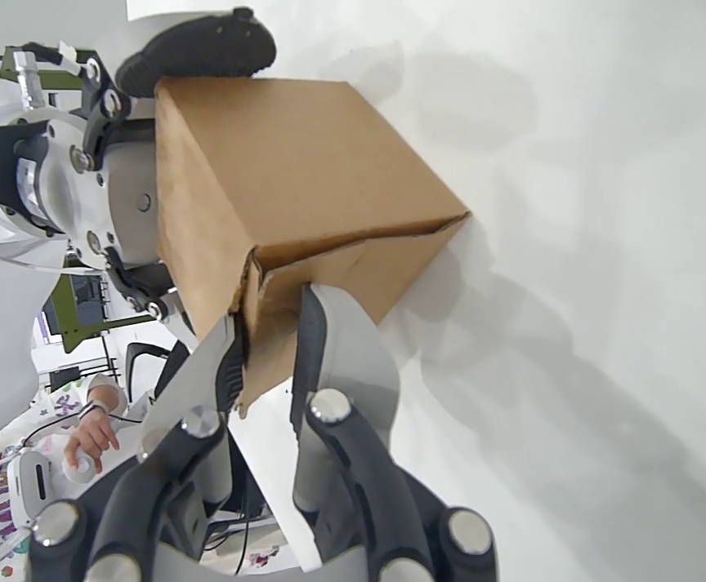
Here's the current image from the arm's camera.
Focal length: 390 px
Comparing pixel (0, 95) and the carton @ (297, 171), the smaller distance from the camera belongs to the carton @ (297, 171).
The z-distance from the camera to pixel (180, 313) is 0.17 meters.
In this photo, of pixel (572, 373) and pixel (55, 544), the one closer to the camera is pixel (55, 544).
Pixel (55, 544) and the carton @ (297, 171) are 0.11 meters apart.
